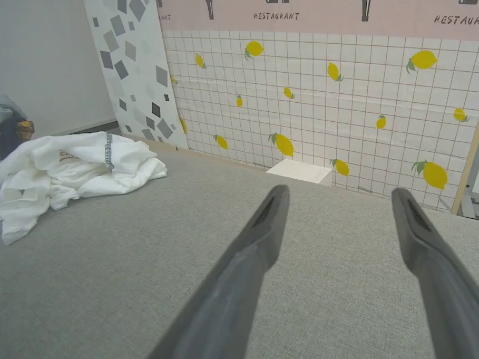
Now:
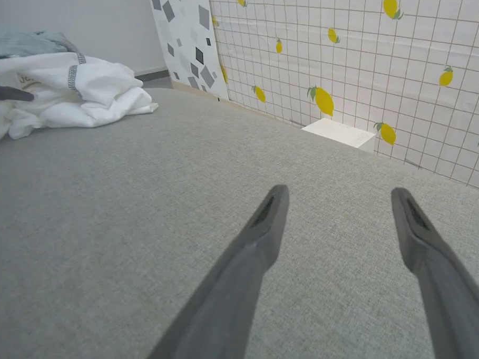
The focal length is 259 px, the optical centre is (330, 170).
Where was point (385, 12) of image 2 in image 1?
[330, 76]
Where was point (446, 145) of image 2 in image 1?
[388, 173]
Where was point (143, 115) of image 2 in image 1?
[160, 179]
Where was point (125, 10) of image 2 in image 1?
[67, 67]
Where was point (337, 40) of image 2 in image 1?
[292, 96]
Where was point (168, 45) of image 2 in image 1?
[120, 100]
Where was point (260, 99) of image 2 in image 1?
[222, 146]
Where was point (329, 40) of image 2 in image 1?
[285, 96]
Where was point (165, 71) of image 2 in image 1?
[113, 124]
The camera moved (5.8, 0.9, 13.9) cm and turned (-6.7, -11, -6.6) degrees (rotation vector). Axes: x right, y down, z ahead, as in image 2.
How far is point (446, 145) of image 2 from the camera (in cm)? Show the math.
In image 1: (388, 173)
Lens distortion: small
Without the rotation = (388, 173) rotated by (6.7, 11, 6.6) degrees = (445, 152)
Disparity in y = 152 - 145 = 7 px, too small to triangulate
Depth by eye ≈ 73.4 cm
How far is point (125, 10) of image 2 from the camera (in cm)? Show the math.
In image 1: (67, 67)
Lens distortion: too large to triangulate
Depth by eye ≈ 148.3 cm
